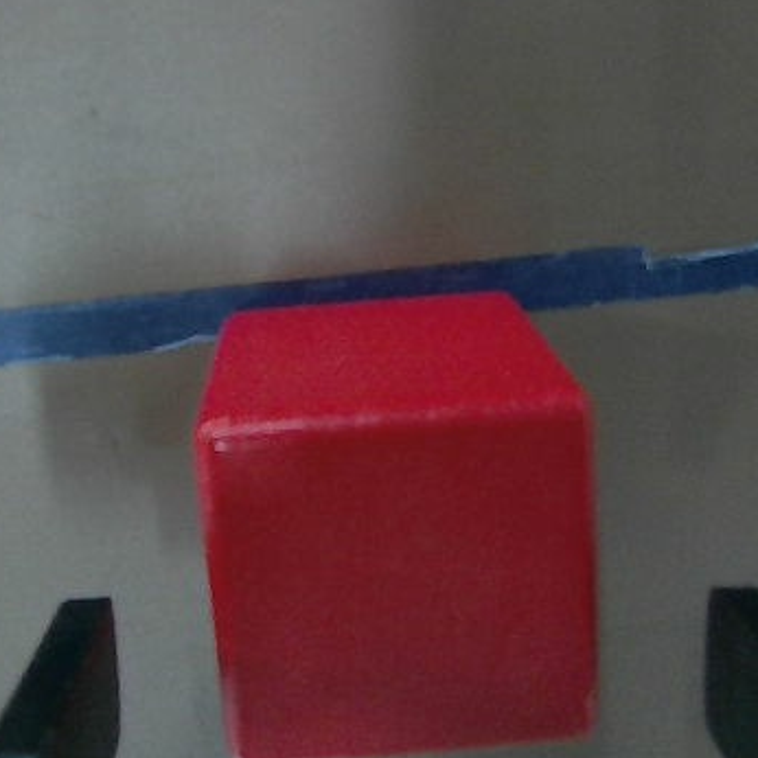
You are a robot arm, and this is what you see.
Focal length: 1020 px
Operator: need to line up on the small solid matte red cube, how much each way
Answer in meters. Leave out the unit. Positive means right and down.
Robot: [+0.00, -0.03]
